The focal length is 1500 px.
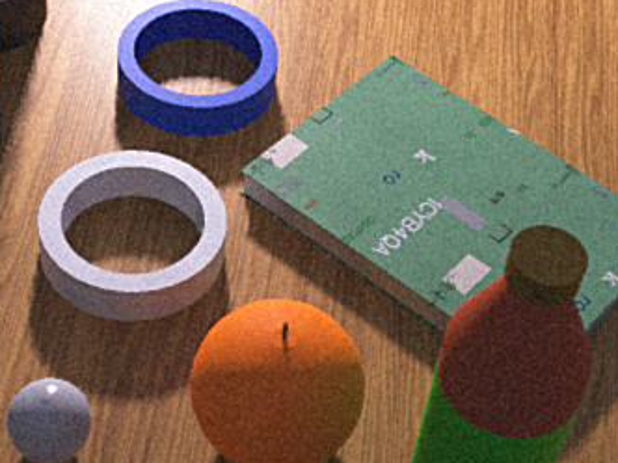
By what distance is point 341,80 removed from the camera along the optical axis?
90.9cm

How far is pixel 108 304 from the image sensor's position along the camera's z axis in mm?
766

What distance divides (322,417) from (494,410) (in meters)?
0.104

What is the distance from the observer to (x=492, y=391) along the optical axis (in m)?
0.594

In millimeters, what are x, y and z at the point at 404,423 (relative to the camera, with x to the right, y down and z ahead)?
(48, 95, 750)

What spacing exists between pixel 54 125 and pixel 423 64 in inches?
9.08

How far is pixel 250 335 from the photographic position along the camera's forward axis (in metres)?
0.684

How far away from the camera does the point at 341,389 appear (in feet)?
2.239

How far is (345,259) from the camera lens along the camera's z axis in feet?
2.663

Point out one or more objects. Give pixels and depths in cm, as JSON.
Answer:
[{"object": "ball", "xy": [49, 421], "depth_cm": 68.8}, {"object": "bottle", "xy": [501, 404], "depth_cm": 59.4}]

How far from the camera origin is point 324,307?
2.602 ft

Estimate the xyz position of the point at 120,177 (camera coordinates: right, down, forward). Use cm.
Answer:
(-10.3, -3.0, 81.9)

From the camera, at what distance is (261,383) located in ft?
2.204
